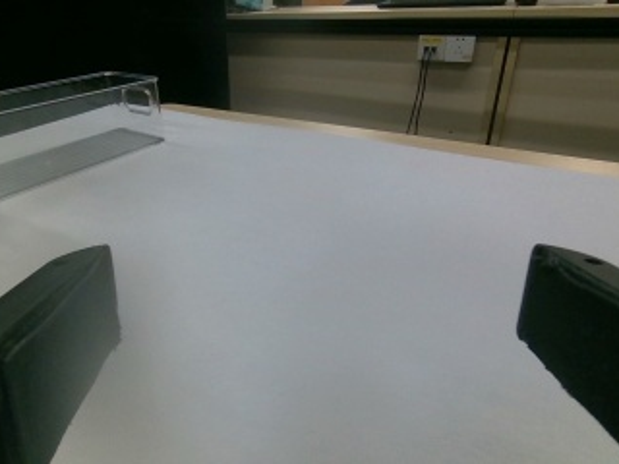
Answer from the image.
what is distance of the spot at 159,240 to the camera
=> 29.6 centimeters.
Distance from camera: which is greater, the tray at 14,145 or the spot at 364,20?
=> The spot at 364,20.
Relative to the camera, is the spot at 306,58 farther off than the spot at 492,383? Write 1 for yes and 0 for no.
=> 1
